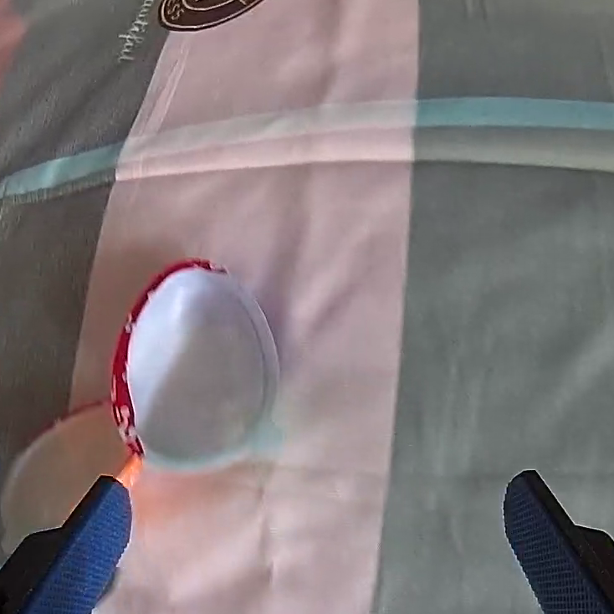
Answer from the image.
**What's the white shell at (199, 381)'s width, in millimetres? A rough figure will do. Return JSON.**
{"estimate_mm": 56}

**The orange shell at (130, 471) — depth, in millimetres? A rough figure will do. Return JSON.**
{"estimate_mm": 172}

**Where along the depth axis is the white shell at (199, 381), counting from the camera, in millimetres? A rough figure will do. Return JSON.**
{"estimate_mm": 167}

